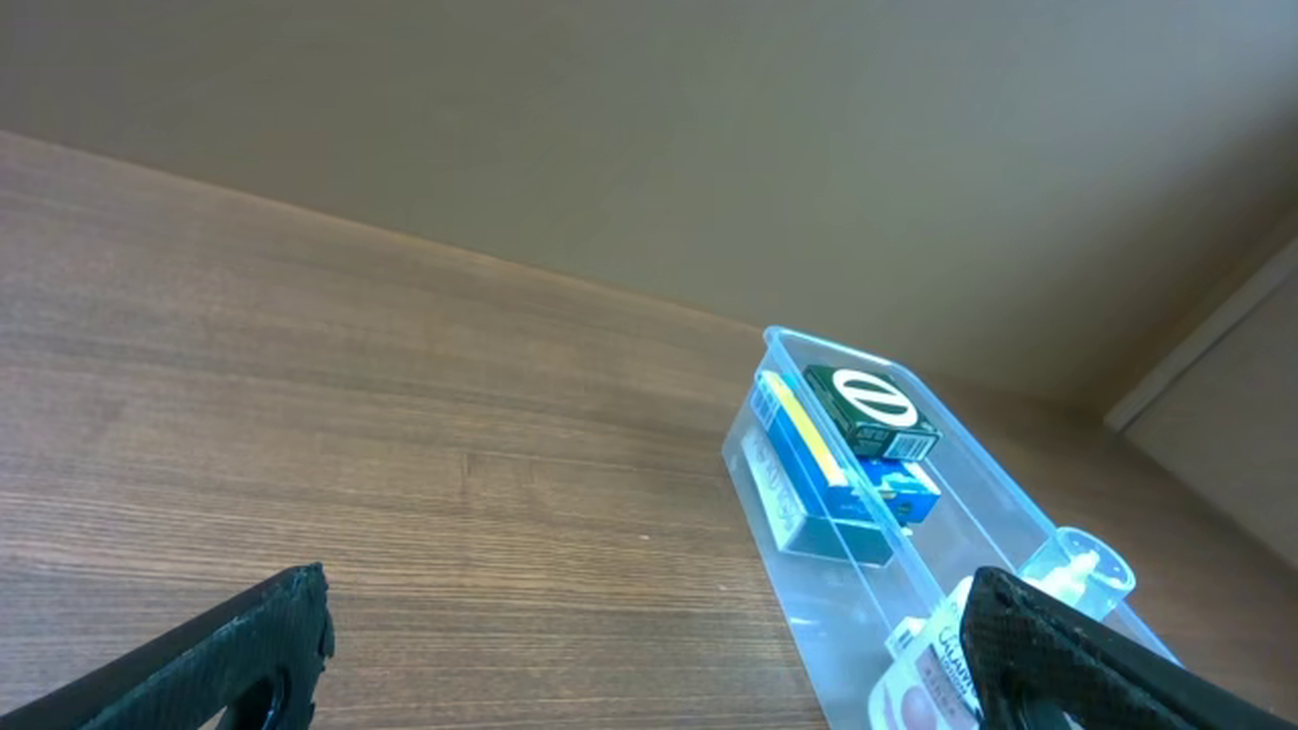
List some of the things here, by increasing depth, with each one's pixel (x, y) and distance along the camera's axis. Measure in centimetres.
white bottle: [929, 684], 26.0 cm
clear plastic bin: [840, 613], 31.8 cm
blue and yellow box: [909, 493], 38.6 cm
dark green box: [873, 414], 38.6 cm

